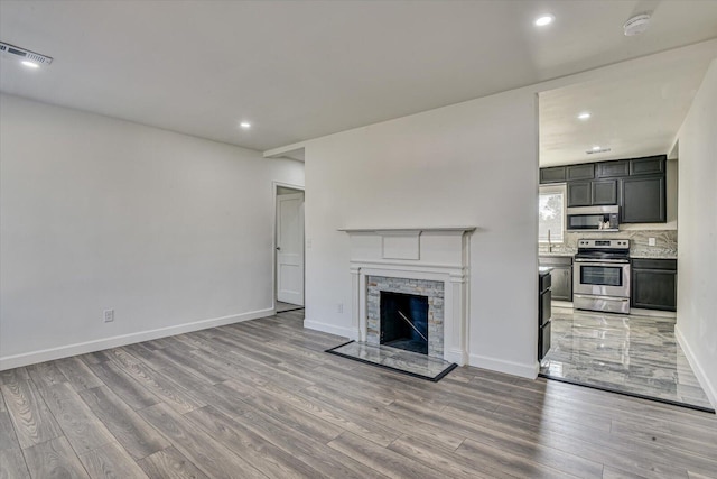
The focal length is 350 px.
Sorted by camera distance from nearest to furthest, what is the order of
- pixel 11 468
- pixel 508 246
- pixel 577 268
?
1. pixel 11 468
2. pixel 508 246
3. pixel 577 268

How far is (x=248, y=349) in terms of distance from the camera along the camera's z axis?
3953mm

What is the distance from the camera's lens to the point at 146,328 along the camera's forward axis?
4320mm

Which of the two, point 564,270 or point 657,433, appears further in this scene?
point 564,270

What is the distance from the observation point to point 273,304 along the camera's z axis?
5734mm

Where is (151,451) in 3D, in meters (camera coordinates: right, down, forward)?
(-1.24, 1.27, 2.09)

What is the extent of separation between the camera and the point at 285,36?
242cm

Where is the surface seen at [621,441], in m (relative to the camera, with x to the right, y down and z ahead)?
(1.64, 1.26, 2.17)

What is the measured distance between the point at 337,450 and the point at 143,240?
11.8ft

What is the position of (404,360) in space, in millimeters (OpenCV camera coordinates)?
(480, 1250, 3586)

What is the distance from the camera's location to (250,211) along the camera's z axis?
542 cm

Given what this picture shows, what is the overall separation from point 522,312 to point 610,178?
14.3 ft

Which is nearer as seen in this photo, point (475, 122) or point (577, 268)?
point (475, 122)

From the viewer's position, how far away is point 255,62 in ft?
9.09

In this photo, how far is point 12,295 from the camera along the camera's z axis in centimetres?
341

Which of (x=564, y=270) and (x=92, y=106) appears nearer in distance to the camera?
(x=92, y=106)

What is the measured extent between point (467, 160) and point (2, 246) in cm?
463

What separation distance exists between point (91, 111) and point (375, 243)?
3493 millimetres

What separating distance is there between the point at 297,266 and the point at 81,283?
3.28 metres

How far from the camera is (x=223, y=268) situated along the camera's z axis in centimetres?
510

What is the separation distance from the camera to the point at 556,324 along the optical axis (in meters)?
5.13

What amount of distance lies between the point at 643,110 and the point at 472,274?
2.57 m

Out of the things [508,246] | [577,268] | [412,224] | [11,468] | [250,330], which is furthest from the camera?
[577,268]
